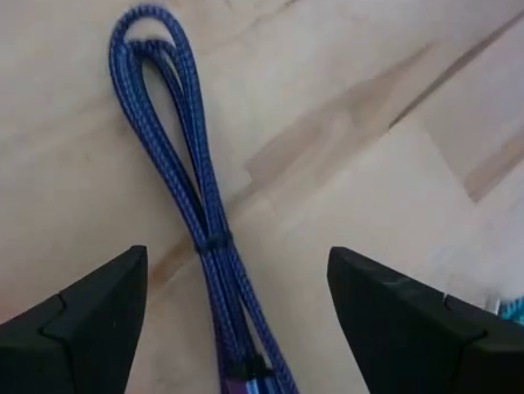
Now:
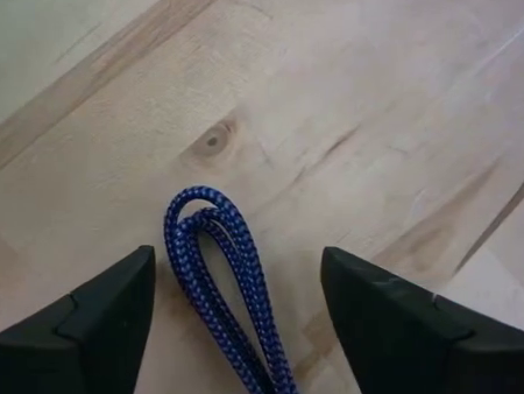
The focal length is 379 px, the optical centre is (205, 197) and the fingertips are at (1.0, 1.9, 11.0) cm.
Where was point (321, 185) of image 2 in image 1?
[276, 35]
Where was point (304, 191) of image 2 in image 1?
[259, 37]
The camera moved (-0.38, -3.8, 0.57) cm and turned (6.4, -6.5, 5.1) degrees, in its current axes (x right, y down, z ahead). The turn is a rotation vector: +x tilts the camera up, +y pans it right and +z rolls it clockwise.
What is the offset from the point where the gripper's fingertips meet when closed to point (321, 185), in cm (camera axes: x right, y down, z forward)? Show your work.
In image 1: (276, 35)
Lens distortion: small
Corrected for the turn = (276, 35) rotated by (-6.4, 6.5, -5.1) degrees = (305, 72)
Parallax in y = 72 - 185 = -113 px
Pixels from centre = 72 - 197 = -125 px
Depth = (focal length * move down - pixels from centre * move ahead) / parallax = (379 * (-3.8) - (-125) * 0.57) / (-113) = (-1440.2 - (-71.25)) / (-113) = -1368.95 / (-113) = 12.1 cm
Right of the camera = (x - centre x) * depth / focal length = (321 - 205) * 12.1 / 379 = 3.7 cm
Down from the camera = (y - centre y) * depth / focal length = (185 - 197) * 12.1 / 379 = -0.4 cm
Offset = (right, down, depth) - fingertips = (3.7, -0.4, 12.1) - (1.0, 1.9, 11.0) = (2.7, -2.3, 1.1) cm
Between the fingers? no
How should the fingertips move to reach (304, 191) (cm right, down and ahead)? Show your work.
In image 1: (259, 37)
Lens distortion: small
Corrected for the turn = (259, 37) rotated by (-6.4, 6.5, -5.1) degrees = (288, 76)
Parallax in y = 76 - 191 = -115 px
Pixels from centre = 76 - 197 = -121 px
Depth = (focal length * move down - pixels from centre * move ahead) / parallax = (379 * (-3.8) - (-121) * 0.57) / (-115) = (-1440.2 - (-68.97)) / (-115) = -1371.23 / (-115) = 11.9 cm
Right of the camera = (x - centre x) * depth / focal length = (304 - 205) * 11.9 / 379 = 3.1 cm
Down from the camera = (y - centre y) * depth / focal length = (191 - 197) * 11.9 / 379 = -0.2 cm
Offset = (right, down, depth) - fingertips = (3.1, -0.2, 11.9) - (1.0, 1.9, 11.0) = (2.1, -2.1, 0.9) cm
Between the fingers? no
